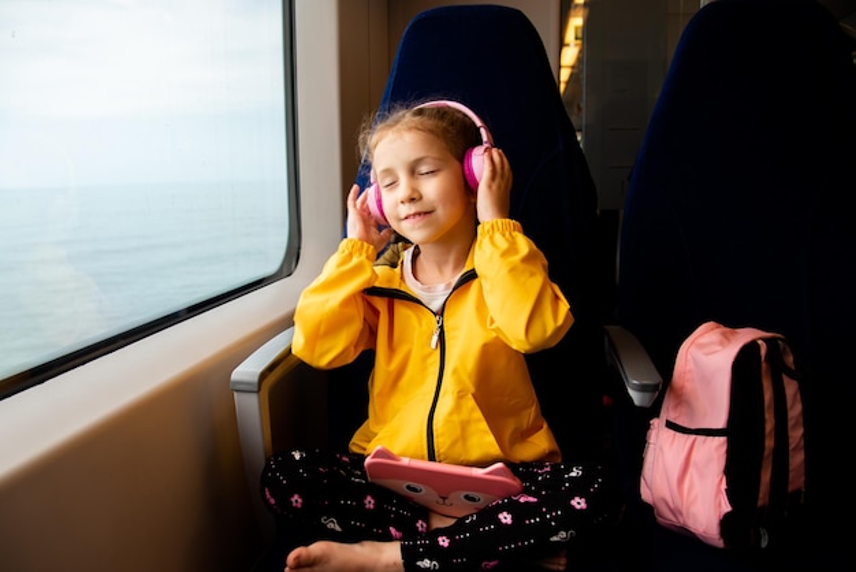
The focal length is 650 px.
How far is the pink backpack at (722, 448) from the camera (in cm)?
106.8
